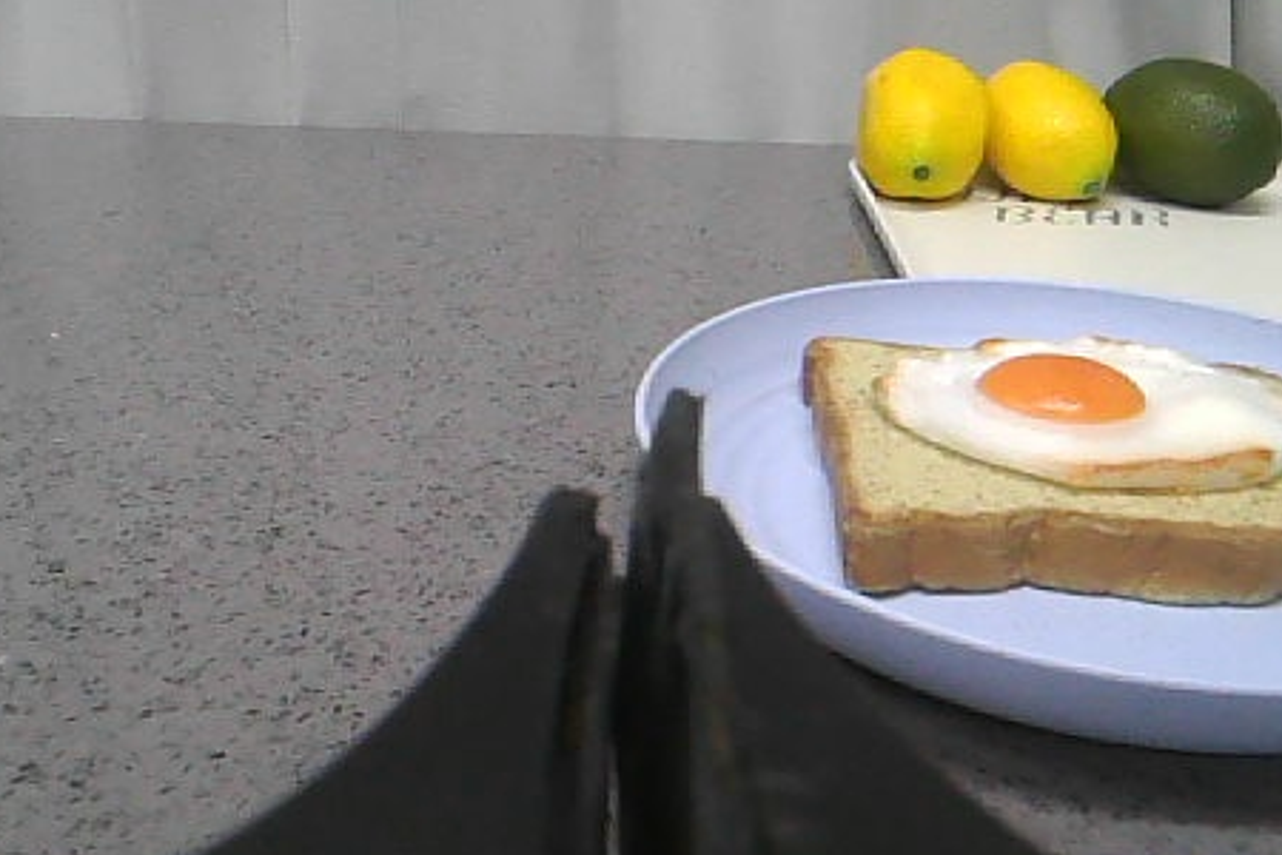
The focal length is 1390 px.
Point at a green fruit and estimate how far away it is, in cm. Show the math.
Position in the image: (1197, 126)
Edge pixels: (1195, 61), (1195, 203)
Span in pixels = 203 - 61 = 142 px
Actual span: about 6.7 cm
Depth = focal length * actual span / span in pixels = 1390 * 6.7 / 142 = 65.6 cm
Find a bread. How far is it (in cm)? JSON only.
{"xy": [933, 517], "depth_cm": 31.3}
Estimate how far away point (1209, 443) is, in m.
0.331
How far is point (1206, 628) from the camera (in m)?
0.309
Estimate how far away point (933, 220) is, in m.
0.627
